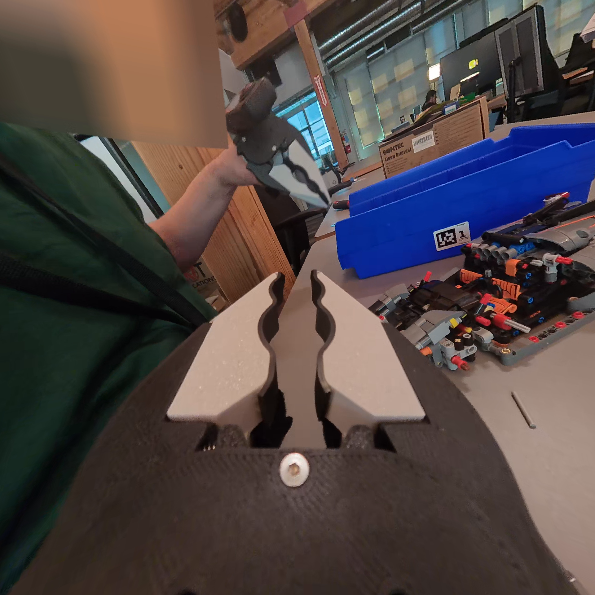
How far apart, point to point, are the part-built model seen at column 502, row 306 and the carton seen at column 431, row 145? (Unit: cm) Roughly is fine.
Straight line: 76 centimetres.

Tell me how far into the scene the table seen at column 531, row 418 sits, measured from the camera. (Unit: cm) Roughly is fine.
Depth: 15 centimetres.

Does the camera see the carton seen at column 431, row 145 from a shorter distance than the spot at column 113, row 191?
No

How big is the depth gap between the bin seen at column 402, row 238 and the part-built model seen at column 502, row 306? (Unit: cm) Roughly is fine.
The bin seen at column 402, row 238 is 13 centimetres farther back.

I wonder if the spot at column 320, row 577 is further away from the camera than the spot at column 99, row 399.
No

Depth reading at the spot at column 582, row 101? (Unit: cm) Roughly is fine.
Somewhere near 171 centimetres.

